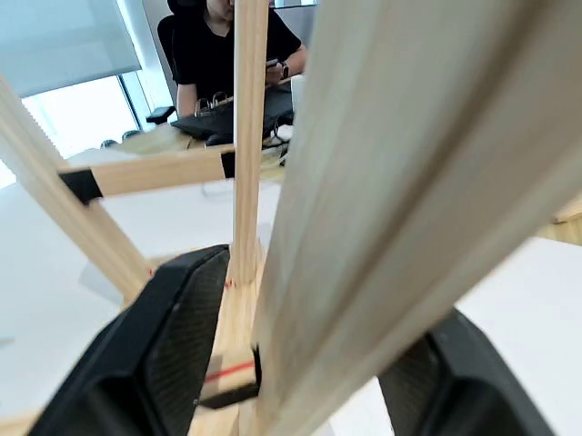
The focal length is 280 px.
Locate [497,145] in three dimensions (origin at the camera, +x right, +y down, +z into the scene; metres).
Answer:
(0.029, -0.012, 0.038)

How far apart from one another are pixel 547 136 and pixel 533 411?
1.89 inches

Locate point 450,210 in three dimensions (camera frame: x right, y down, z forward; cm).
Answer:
(2.6, -0.4, 4.5)

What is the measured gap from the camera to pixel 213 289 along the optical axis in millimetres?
82

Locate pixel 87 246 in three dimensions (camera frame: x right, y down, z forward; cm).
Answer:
(-16.2, 1.0, 22.2)

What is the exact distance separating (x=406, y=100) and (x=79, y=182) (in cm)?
23.4

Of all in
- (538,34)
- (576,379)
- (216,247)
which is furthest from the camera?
(576,379)

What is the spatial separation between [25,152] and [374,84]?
0.226 metres

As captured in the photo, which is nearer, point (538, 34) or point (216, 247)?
point (538, 34)

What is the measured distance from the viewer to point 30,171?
7.13 inches

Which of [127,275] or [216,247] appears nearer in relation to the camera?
[216,247]

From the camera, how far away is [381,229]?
2.13 inches

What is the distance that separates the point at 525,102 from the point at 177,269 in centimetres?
7.4

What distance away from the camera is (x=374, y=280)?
0.191 ft

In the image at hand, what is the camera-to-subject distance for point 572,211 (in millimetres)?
352

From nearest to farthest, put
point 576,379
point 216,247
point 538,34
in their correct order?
point 538,34
point 216,247
point 576,379

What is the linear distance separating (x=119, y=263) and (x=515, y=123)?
0.277 meters

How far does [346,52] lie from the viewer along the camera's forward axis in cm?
5.4

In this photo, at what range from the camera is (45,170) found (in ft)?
0.615

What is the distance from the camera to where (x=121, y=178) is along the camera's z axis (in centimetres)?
20.9

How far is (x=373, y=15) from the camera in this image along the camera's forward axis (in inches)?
1.81
